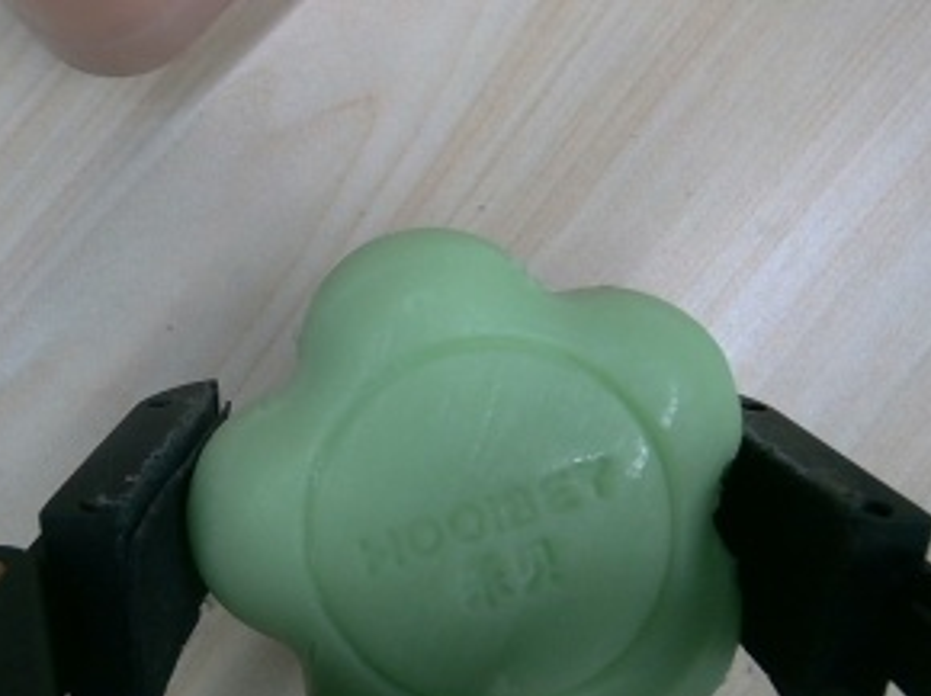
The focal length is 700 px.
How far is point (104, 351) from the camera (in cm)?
14.7
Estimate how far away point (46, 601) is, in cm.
6.8
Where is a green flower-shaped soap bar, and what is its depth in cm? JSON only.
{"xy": [454, 501], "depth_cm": 7.4}
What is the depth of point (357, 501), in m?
0.07
